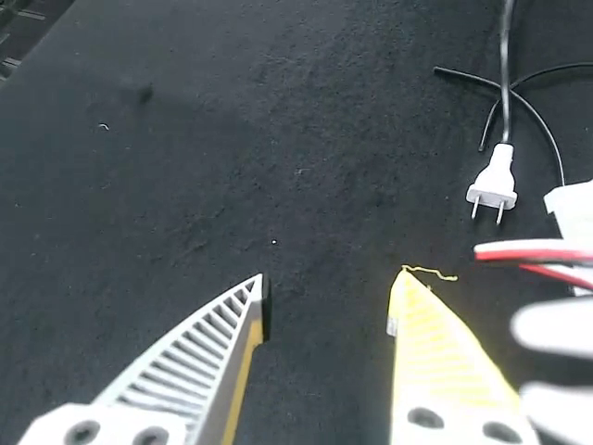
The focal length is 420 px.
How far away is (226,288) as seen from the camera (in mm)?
247

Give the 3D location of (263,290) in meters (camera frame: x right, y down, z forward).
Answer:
(-0.007, 0.021, 0.121)

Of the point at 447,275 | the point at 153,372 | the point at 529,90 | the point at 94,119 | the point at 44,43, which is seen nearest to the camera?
the point at 153,372

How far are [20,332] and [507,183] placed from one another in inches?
11.84

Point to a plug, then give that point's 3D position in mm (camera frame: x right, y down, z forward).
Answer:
[491, 181], at (111, -20, 230)

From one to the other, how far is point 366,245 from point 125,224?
0.16m

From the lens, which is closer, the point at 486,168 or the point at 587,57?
the point at 486,168

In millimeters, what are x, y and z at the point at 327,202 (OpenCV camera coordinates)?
(25, -9, 257)

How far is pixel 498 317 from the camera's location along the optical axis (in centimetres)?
21.0

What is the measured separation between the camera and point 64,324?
25.9 cm

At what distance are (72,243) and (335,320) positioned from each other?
0.18 m

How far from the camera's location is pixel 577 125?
245 millimetres

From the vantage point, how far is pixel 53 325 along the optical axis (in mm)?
260

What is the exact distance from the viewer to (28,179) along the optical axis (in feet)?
1.04

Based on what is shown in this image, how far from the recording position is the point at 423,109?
271mm

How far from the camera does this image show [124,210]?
11.26 inches

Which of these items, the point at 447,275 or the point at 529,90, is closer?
the point at 447,275

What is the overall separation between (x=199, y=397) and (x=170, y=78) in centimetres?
29.7
